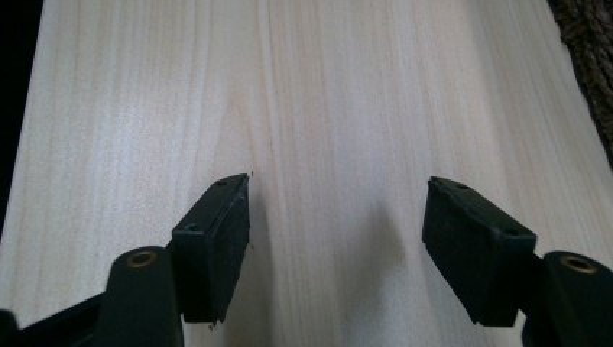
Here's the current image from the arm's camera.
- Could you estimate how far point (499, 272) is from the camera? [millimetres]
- Around 65 mm.
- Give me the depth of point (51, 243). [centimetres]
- Approximately 9.7 cm.
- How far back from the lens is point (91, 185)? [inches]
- Close to 4.1 in.
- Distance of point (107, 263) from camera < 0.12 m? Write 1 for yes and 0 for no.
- 1
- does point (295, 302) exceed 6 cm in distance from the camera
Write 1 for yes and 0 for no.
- 1
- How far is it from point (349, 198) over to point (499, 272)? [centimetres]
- Approximately 5.8 cm.
